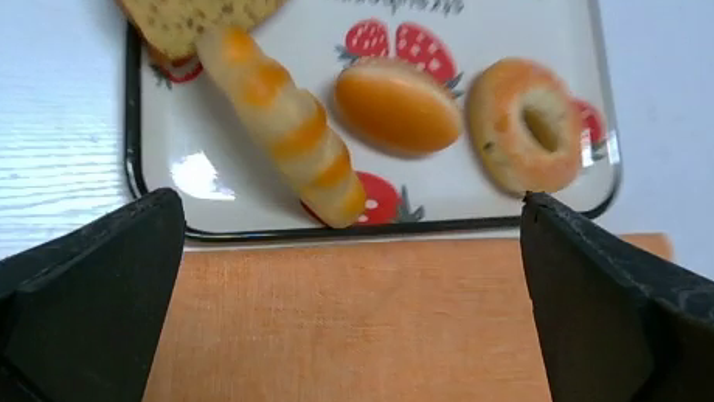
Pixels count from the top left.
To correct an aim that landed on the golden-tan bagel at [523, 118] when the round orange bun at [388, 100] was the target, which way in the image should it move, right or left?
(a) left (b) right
(a)
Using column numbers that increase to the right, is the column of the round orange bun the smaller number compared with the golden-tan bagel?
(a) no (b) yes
(b)
